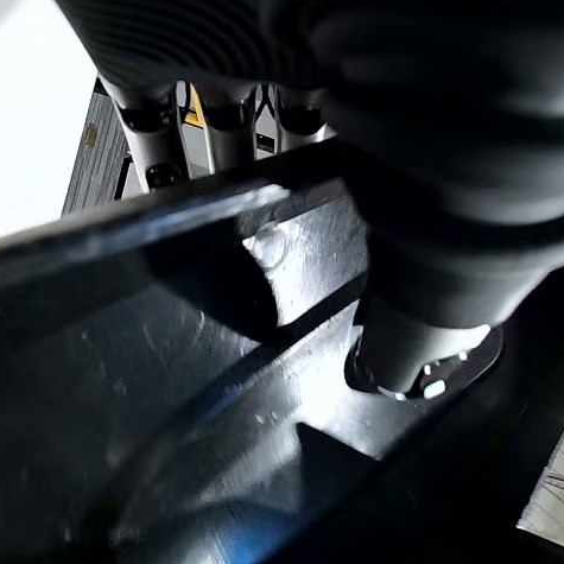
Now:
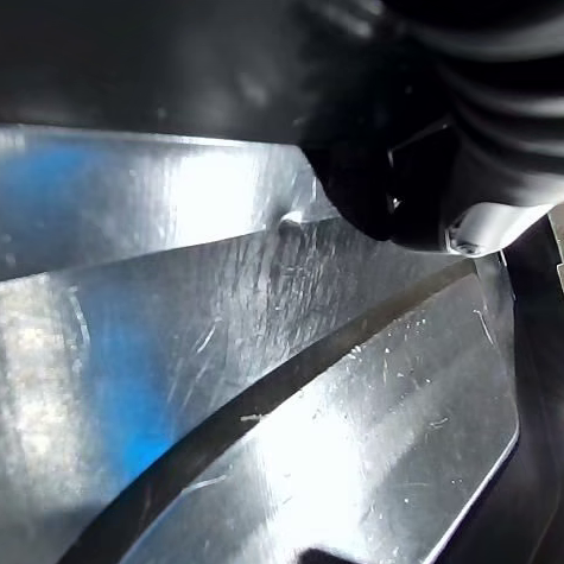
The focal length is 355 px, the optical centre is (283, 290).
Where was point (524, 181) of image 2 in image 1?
moved
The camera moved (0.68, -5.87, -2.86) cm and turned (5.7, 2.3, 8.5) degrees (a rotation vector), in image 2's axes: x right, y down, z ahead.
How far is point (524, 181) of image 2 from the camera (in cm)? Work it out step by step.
Same point in image 1: it moved, so can't triangulate
Estimated depth ≈ 7.3 cm
